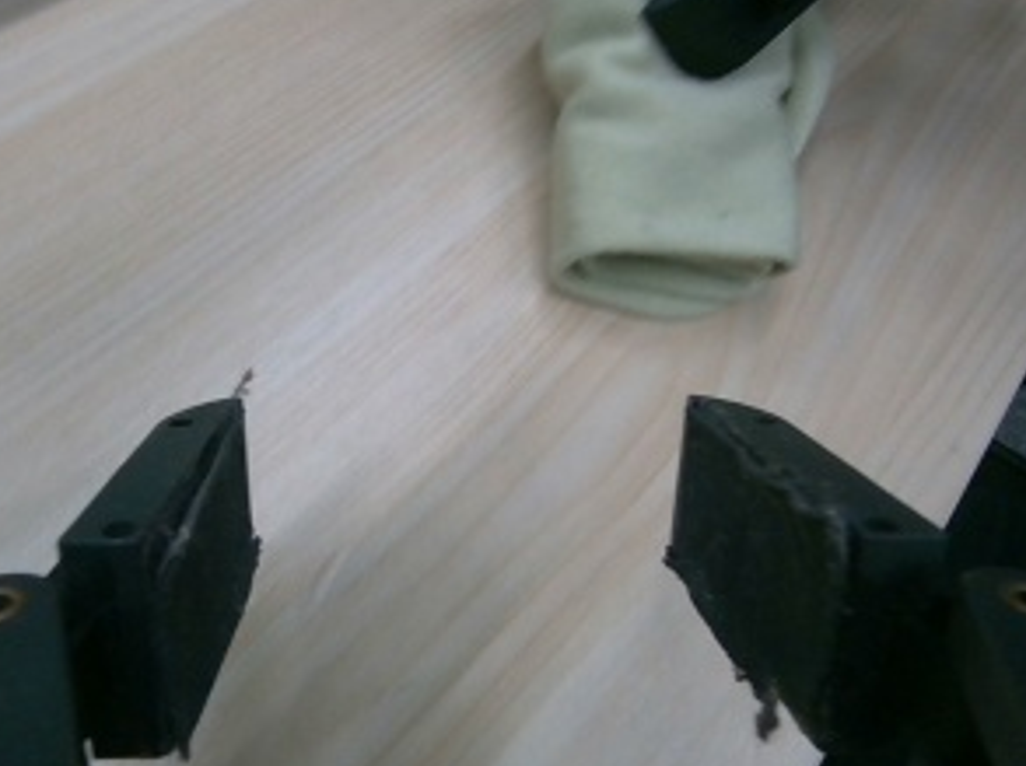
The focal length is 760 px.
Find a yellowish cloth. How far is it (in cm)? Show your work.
Position in the image: (677, 148)
Edges: (555, 146), (800, 146)
Apparent size = 800 − 555 = 245 px
True size ≈ 5.7 cm
Distance from the camera = focal length × true size / apparent size = 760 × 5.7 / 245 = 17.7 cm
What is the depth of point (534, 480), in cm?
14.1
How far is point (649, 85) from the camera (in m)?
0.163
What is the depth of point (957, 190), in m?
0.198
